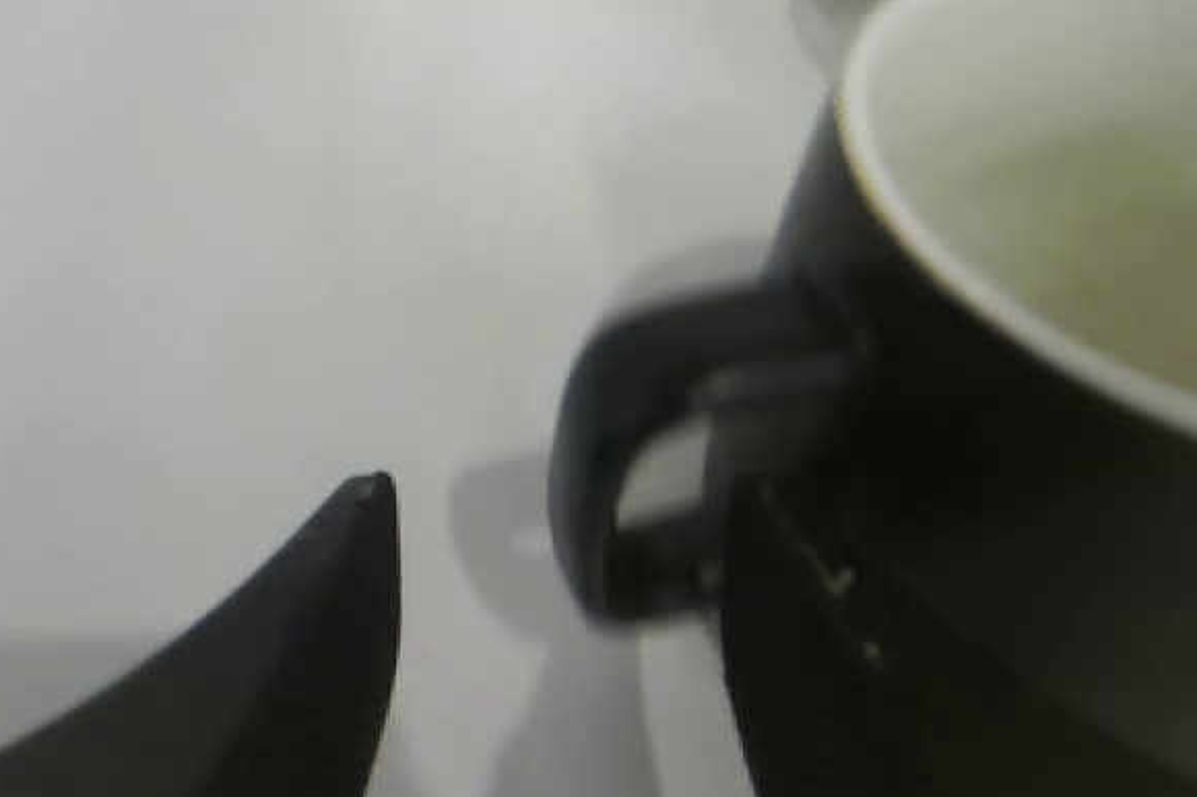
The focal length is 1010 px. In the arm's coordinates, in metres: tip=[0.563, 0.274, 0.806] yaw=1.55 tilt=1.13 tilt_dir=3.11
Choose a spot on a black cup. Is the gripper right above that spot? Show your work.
Black cup: pixel (946, 393)
Going straight down, the gripper lands at: (560, 577)
Offset right in the picture ~ 0.036 m
Offset up in the picture ~ 0.003 m
Picture right, in the arm's axes = (cos(yaw), sin(yaw)) = (cos(1.55), sin(1.55)) = (0.021, 1.000)
Picture up, in the arm's axes = (-sin(yaw), cos(yaw)) = (-1.000, 0.021)
Move = offset right * picture right + offset up * picture up = 0.036 * (0.021, 1.000) + 0.003 * (-1.000, 0.021) = (-0.002, 0.036) m
Goal = tip + move = (0.563, 0.274) + (-0.002, 0.036) = (0.561, 0.310) m
Distance to move = sqrt((-0.002)**2 + 0.036**2) = 0.036 m
Lined up (within 0.02 m)? 0.036 >= 0.02, so no
